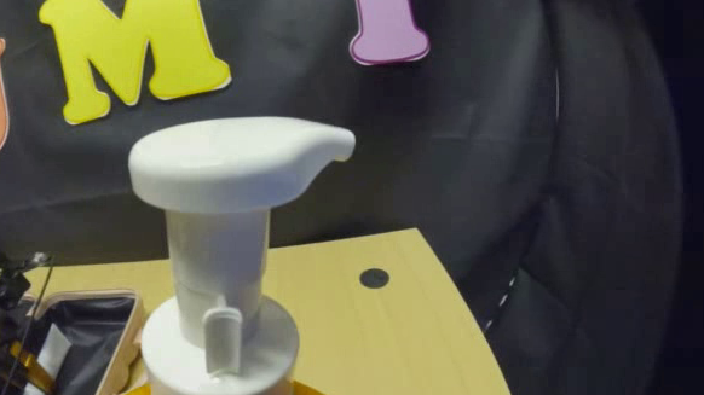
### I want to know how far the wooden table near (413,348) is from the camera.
roughly 53.6cm

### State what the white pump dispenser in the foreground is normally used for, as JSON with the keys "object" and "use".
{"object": "white pump dispenser", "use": "dispensing liquid when the top is pressed down"}

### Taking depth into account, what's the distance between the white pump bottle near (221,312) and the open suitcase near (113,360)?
roughly 52.3cm

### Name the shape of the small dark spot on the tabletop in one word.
Round

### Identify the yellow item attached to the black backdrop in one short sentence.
It is a yellow letter M.

